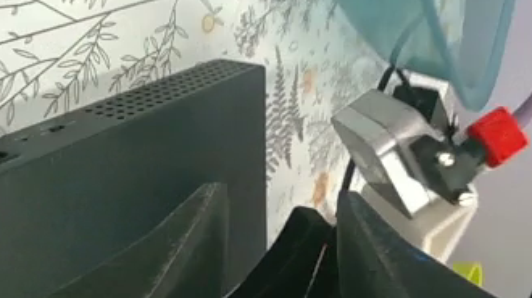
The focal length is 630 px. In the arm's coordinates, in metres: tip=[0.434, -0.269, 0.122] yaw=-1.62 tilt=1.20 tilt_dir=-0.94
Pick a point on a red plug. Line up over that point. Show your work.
Red plug: pixel (497, 131)
Spot straight below the gripper: (44, 156)
Offset right in the picture ≈ 0.111 m
Offset up in the picture ≈ -0.005 m (measured in the arm's xy plane; from this camera angle, the point appears above the landing spot)
Picture right, in the arm's axes = (cos(yaw), sin(yaw)) = (cos(-1.62), sin(-1.62)) = (-0.049, -0.999)
Picture up, in the arm's axes = (-sin(yaw), cos(yaw)) = (0.999, -0.049)
Move = offset right × picture right + offset up × picture up = 0.111 × (-0.049, -0.999) + (-0.005) × (0.999, -0.049) = (-0.010, -0.111) m
Goal = tip + move = (0.434, -0.269) + (-0.010, -0.111) = (0.424, -0.380) m
Distance to move = √((-0.010)² + (-0.111)²) = 0.111 m
Lined up before moving (within 0.02 m)? 0.111 ≥ 0.02, so no
